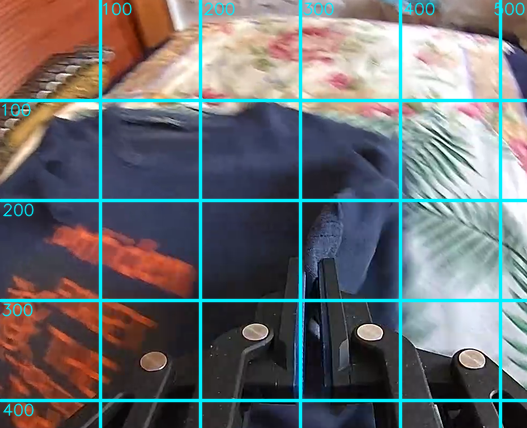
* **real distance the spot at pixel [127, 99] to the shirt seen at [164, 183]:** 31.5 in
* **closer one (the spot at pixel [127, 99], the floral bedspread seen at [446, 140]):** the floral bedspread seen at [446, 140]
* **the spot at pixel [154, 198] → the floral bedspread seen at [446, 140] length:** 9.3 in
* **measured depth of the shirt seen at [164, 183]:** 10.2 in
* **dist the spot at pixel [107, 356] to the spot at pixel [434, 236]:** 8.4 in
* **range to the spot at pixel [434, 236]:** 7.1 in
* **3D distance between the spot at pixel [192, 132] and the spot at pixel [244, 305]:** 7.1 in
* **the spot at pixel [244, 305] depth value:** 7.1 in
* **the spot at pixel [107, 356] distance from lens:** 6.8 in
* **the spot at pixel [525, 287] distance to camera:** 5.6 in
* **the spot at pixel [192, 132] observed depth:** 11.7 in
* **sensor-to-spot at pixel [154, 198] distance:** 9.8 in
